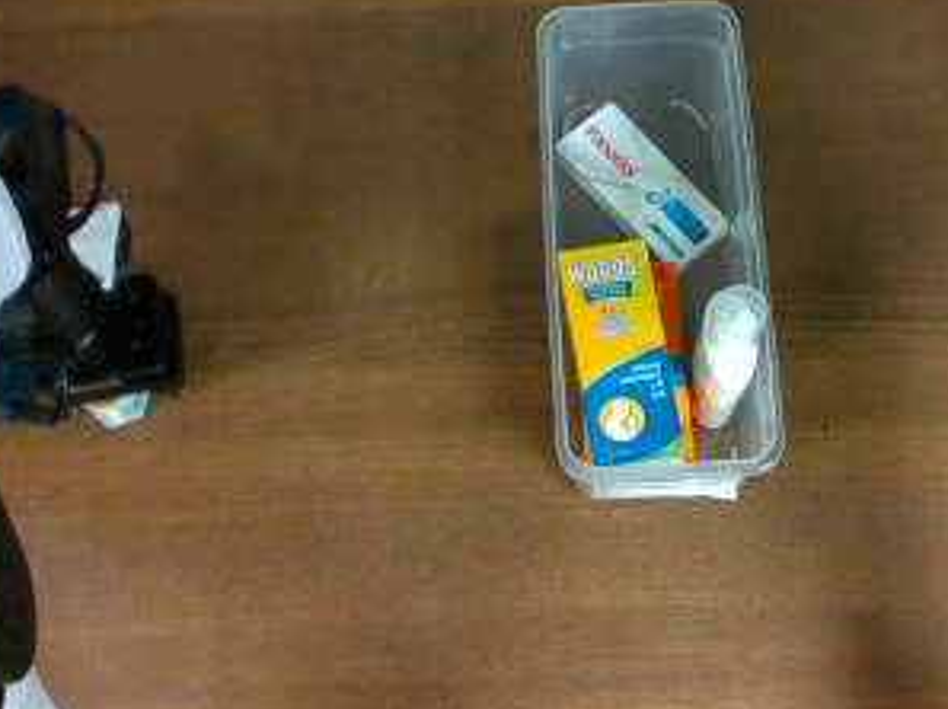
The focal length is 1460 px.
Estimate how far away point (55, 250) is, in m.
0.734
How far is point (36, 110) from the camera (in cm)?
80.1
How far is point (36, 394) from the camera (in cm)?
83.4
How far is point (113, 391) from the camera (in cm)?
84.6
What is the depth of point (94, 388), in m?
0.841
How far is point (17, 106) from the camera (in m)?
0.776
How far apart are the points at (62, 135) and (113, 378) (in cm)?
14.1
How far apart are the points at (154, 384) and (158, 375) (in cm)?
1.5
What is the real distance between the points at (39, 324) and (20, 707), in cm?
27.0
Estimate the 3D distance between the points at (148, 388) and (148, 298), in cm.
5.3
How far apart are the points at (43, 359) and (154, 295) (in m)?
0.079
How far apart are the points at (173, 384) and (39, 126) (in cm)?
16.7
